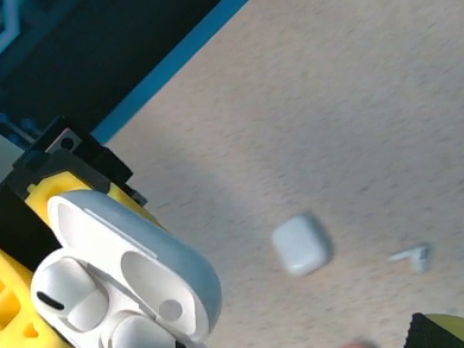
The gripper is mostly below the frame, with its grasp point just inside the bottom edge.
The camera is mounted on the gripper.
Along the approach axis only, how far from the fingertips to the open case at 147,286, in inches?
Still 0.9 inches.

